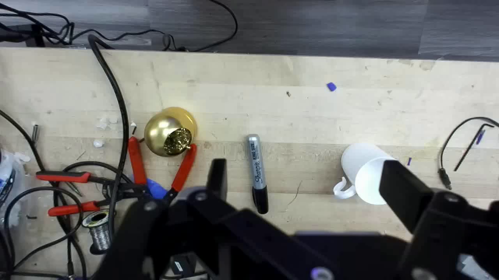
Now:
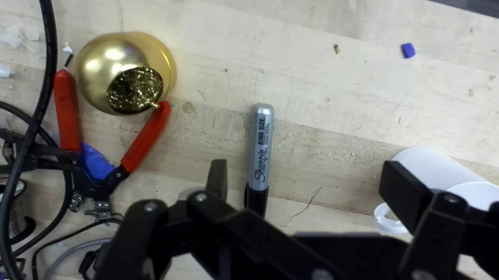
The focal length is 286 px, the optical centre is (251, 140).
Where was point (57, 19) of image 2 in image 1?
[126, 109]
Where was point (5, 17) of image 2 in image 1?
[98, 113]
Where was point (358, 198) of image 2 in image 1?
[328, 184]
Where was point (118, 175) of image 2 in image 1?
[171, 195]
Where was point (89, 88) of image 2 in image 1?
[152, 144]
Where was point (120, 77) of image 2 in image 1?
[168, 136]
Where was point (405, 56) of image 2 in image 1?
[331, 90]
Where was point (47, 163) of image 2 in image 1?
[127, 195]
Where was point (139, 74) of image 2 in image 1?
[178, 132]
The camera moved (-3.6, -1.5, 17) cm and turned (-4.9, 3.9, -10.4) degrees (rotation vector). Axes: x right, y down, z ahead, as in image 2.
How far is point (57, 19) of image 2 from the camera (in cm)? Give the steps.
Match in image 1: (126, 109)
Lens distortion: small
Corrected for the turn = (126, 109) rotated by (4.9, -3.9, 10.4) degrees = (110, 58)
Parallax in x = 110 - 57 = 53 px
Pixels from centre = 110 - 251 = -141 px
Depth = (focal length · move right - pixels from centre · move ahead) / parallax = (286 · (-3.6) - (-141) · 17) / 53 = (-1029.6 - (-2397)) / 53 = 1367.4 / 53 = 25.8 cm
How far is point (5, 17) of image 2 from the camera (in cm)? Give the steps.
Match in image 1: (98, 113)
Lens distortion: small
Corrected for the turn = (98, 113) rotated by (4.9, -3.9, 10.4) degrees = (79, 56)
Parallax in x = 79 - 5 = 74 px
Pixels from centre = 79 - 251 = -172 px
Depth = (focal length · move right - pixels from centre · move ahead) / parallax = (286 · (-3.6) - (-172) · 17) / 74 = (-1029.6 - (-2924)) / 74 = 1894.4 / 74 = 25.6 cm
